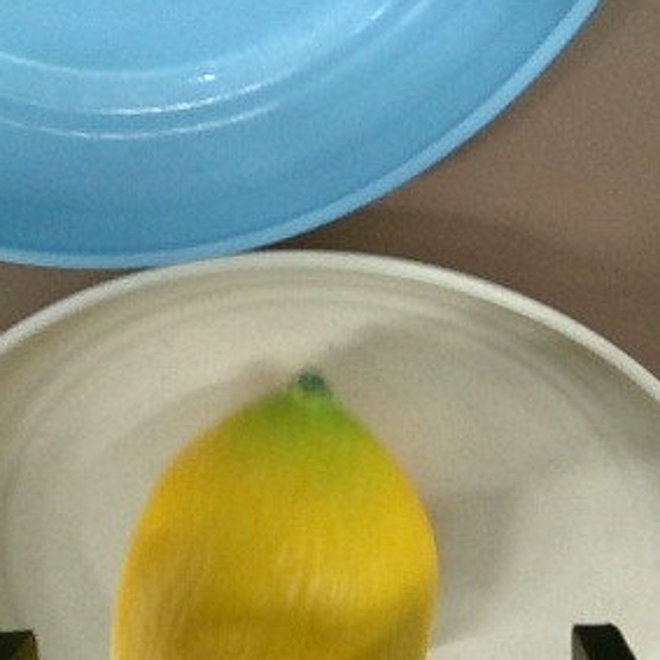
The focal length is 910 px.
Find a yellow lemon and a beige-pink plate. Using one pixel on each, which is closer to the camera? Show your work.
Yellow lemon: at (276, 614), depth ~ 16.2 cm
Beige-pink plate: at (621, 474), depth ~ 18.9 cm
Compare the depths: 16.2 < 18.9
Answer: yellow lemon
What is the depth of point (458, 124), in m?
0.147
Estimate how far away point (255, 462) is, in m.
0.173
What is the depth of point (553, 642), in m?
0.216
